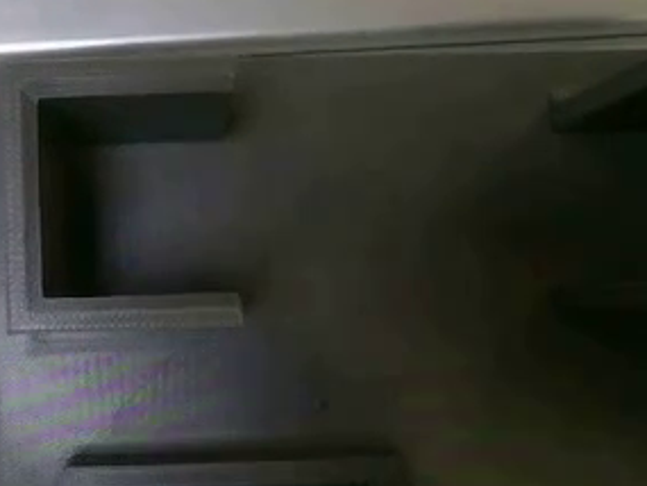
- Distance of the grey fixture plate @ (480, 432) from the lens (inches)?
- Close to 6.5 inches.
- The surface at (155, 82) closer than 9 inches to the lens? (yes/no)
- yes
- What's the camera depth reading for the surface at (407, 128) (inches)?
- Roughly 6.6 inches.
